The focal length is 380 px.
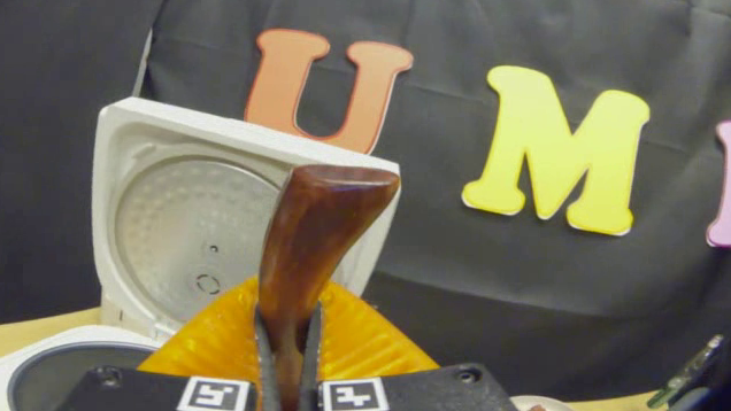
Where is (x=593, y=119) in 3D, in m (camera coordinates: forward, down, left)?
(0.612, -0.154, -0.460)

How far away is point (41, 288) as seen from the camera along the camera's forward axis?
64.5 centimetres

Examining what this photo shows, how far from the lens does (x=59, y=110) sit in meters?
0.57

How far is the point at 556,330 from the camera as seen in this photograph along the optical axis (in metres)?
0.62

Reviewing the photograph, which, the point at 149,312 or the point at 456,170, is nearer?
the point at 149,312

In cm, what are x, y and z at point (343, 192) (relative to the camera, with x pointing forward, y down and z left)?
(9.4, -0.4, 0.6)

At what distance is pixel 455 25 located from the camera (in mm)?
646

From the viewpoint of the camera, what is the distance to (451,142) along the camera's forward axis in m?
0.66

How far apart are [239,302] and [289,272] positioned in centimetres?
3.4

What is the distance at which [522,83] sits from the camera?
2.077 feet

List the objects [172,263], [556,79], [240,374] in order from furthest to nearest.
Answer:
[556,79]
[172,263]
[240,374]

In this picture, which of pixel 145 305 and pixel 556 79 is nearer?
pixel 145 305

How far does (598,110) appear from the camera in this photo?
1.997ft

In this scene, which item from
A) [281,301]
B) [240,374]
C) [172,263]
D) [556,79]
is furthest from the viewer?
[556,79]

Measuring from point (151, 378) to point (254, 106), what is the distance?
0.72 m

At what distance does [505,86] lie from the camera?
25.23 inches

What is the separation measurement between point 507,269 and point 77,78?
983 mm

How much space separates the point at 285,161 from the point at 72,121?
2.333ft

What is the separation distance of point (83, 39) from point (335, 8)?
57.5 centimetres

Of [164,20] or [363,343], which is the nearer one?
[363,343]

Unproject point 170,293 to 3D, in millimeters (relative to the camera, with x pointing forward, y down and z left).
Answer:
(288, 96, 164)

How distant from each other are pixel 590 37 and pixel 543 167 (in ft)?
1.09

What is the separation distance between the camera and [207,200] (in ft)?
0.83
